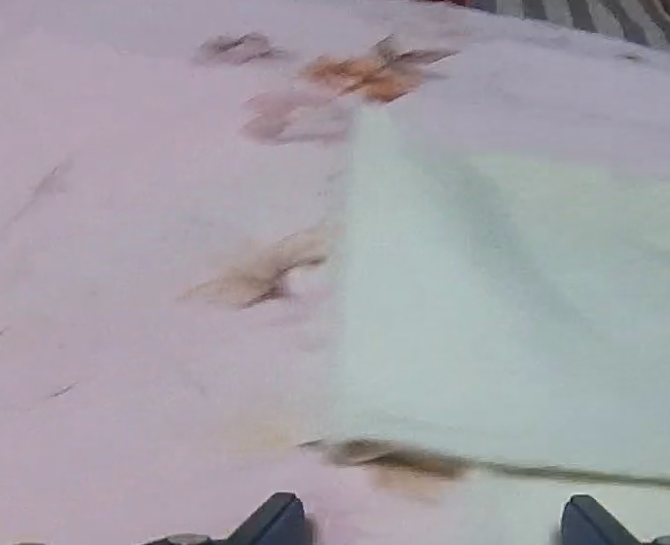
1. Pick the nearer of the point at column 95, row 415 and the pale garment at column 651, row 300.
point at column 95, row 415
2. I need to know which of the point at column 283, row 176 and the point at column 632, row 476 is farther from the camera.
point at column 283, row 176
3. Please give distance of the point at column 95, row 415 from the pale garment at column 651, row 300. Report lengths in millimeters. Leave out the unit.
186
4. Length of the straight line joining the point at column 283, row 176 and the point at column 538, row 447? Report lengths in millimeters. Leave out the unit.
147
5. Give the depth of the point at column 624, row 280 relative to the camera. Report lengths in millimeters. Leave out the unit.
245
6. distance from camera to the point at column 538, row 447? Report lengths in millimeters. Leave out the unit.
185
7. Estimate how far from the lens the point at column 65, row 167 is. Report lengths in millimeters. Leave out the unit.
279
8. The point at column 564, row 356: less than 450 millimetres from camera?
Yes
